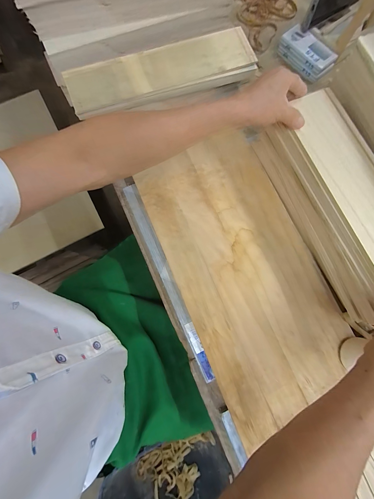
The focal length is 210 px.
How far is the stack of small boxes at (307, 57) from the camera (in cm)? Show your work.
Edge pixels: (282, 34), (327, 72)
Physical size ≈ 13.4 cm
Size in pixels = √((327 − 282)² + (72 − 34)²) = 59 px
Depth = focal length × physical size / size in pixels = 210 × 13.4 / 59 = 47.7 cm
